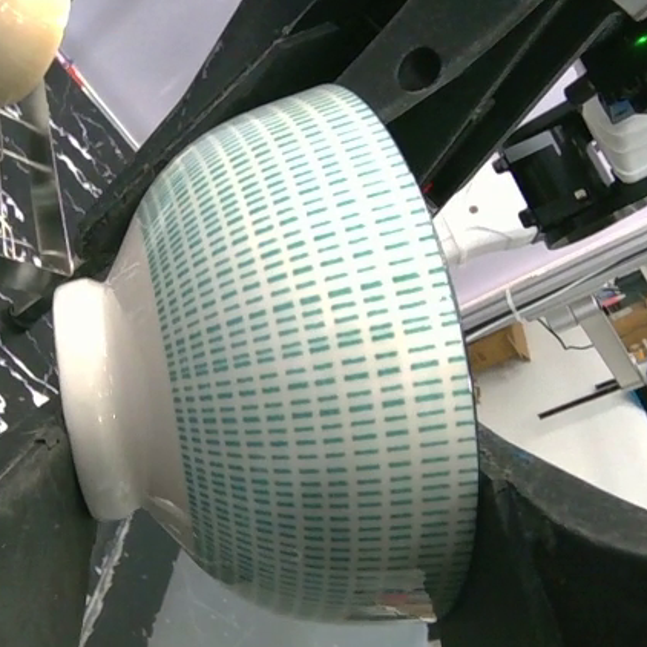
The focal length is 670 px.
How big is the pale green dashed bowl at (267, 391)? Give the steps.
Physical span ~ 8.5 cm
Opposite edges: (222, 125), (304, 616)
Span in pixels = sqrt((304 - 222)**2 + (616 - 125)**2) = 498 px
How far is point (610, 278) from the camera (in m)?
0.762
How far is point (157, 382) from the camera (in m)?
0.107
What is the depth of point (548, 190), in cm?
48.3
